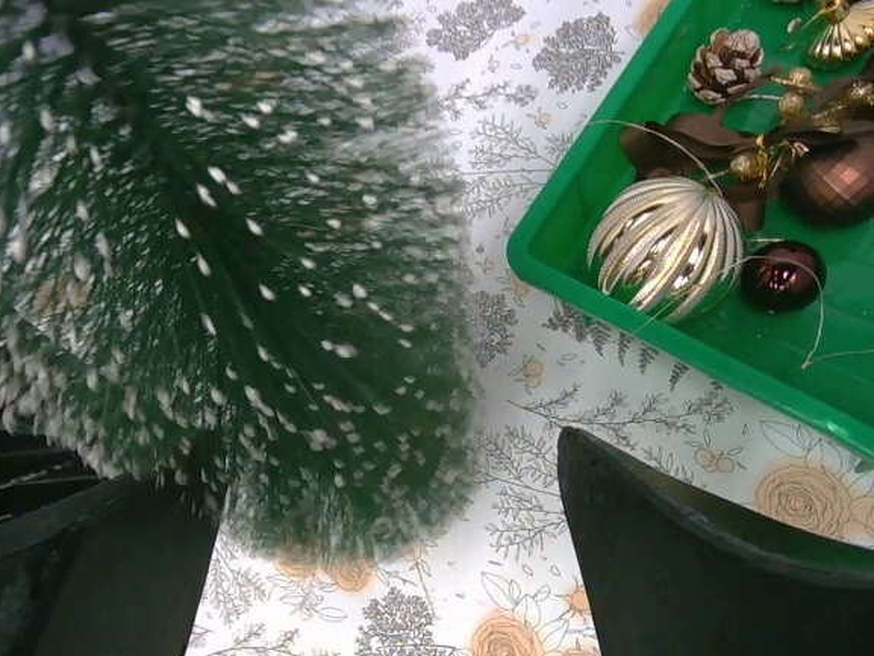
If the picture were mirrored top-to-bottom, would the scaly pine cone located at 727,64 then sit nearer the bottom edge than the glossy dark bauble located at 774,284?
yes
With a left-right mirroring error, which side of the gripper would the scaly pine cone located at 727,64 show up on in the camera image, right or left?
left
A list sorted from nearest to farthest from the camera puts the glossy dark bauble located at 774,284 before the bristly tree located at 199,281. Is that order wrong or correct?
wrong
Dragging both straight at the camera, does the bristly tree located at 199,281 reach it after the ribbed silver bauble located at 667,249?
no
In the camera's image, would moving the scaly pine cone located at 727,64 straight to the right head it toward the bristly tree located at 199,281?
no
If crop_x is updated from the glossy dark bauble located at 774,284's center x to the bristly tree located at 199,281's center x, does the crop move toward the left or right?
left
